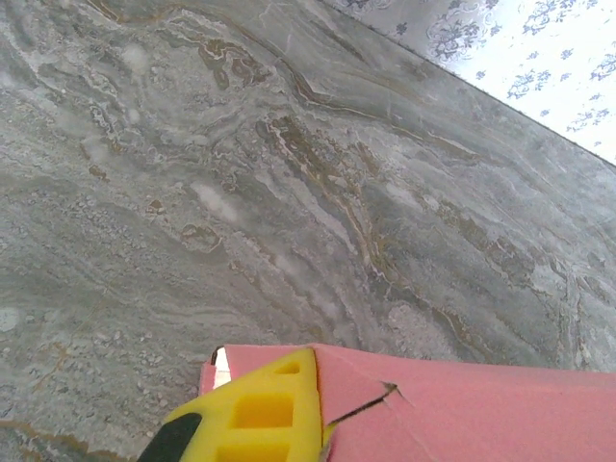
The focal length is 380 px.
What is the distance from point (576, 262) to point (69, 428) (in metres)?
0.456

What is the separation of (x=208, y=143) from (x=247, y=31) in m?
0.122

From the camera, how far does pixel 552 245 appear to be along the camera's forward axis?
391 mm

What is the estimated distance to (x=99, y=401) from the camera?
0.164m

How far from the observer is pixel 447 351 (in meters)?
0.268

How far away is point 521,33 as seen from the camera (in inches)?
15.42

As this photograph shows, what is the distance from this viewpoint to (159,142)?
22.7 centimetres

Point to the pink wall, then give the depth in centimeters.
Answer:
[472, 409], 5.1 centimeters

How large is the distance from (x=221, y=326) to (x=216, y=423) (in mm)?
146

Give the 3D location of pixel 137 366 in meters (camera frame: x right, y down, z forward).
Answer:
(-0.082, 0.063, 0.176)

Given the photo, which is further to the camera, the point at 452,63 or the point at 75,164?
the point at 452,63

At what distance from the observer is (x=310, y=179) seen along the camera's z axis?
27.1 cm

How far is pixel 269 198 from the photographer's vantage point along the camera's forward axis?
0.249m

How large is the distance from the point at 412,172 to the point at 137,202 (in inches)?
8.80

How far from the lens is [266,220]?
240mm

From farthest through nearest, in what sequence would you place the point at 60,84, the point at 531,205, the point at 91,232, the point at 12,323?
the point at 531,205
the point at 60,84
the point at 91,232
the point at 12,323

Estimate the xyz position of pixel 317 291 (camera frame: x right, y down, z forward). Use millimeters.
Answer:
(3, 37, 238)
